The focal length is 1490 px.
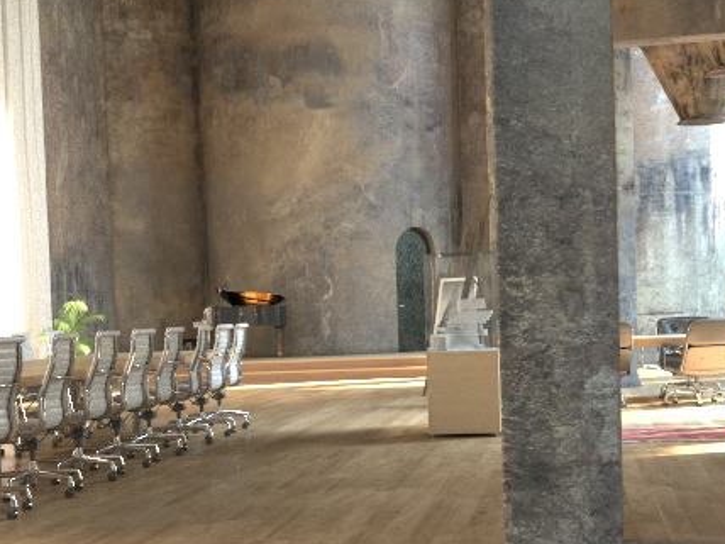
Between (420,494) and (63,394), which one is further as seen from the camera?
(63,394)

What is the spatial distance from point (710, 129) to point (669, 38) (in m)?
13.9

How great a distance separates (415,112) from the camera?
91.3ft

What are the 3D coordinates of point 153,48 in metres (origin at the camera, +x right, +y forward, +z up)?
(-4.00, 28.63, 4.23)

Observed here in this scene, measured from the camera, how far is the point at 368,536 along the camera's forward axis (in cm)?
709

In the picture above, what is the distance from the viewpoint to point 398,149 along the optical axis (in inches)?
1087

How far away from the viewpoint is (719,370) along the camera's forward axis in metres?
15.5

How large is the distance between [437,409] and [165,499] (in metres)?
4.17

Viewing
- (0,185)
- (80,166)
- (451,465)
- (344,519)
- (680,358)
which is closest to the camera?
(344,519)

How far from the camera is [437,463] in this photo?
34.3 feet

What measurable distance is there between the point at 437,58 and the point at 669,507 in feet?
69.3

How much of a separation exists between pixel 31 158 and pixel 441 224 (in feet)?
27.0

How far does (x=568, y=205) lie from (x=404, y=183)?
71.9ft

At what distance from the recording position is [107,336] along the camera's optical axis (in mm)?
10061

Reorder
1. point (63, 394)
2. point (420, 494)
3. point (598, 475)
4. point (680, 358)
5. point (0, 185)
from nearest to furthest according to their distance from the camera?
point (598, 475), point (420, 494), point (63, 394), point (680, 358), point (0, 185)

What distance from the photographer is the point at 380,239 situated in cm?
2740

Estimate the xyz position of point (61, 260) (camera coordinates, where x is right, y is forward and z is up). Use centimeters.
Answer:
(-511, 2513, 21)

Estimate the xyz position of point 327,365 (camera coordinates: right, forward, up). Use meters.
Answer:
(-0.59, 25.01, -1.57)

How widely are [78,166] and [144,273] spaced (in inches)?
113

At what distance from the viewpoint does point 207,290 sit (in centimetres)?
2940

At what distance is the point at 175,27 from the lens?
29031mm
